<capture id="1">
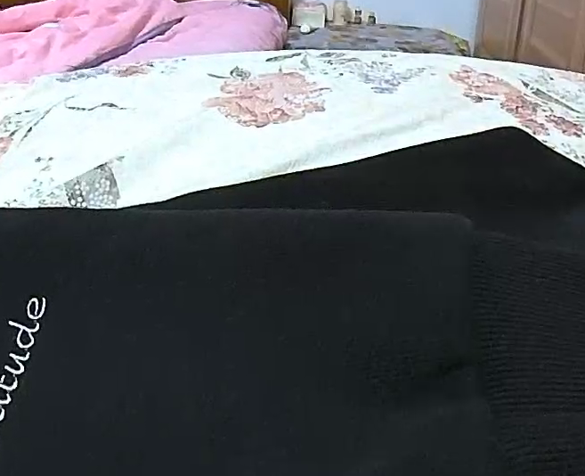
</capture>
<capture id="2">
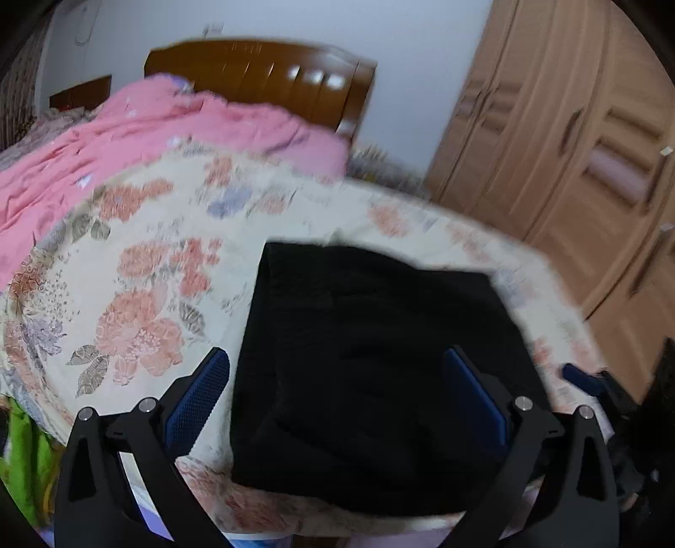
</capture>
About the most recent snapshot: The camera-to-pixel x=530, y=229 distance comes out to 0.738 meters.
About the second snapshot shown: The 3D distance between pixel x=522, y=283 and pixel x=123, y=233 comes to 0.717 meters.
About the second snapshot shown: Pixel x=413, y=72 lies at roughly 1.310 meters from the camera.
